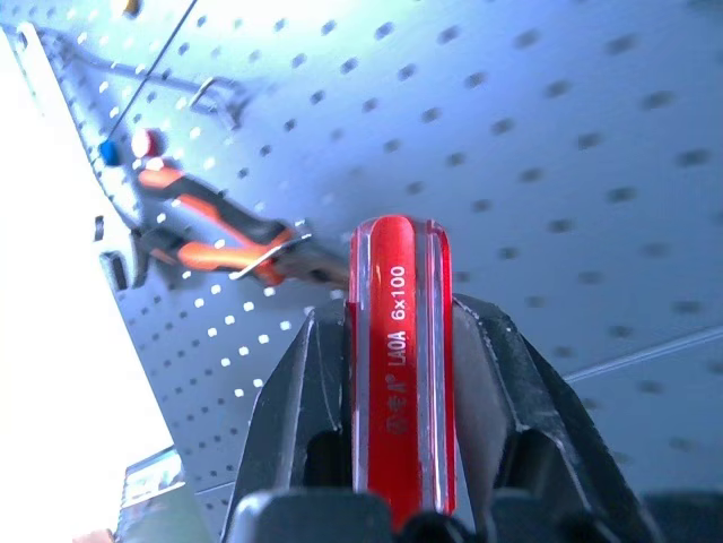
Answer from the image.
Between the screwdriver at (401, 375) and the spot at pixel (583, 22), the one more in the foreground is the screwdriver at (401, 375).
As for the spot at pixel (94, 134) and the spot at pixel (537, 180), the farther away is the spot at pixel (94, 134).
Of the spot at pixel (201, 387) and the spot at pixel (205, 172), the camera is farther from the spot at pixel (201, 387).
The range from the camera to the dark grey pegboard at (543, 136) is 18 cm.
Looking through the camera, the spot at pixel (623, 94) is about 16 cm away.
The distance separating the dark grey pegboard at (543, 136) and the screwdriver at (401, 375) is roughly 13 cm.
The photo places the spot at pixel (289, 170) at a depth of 25 cm.
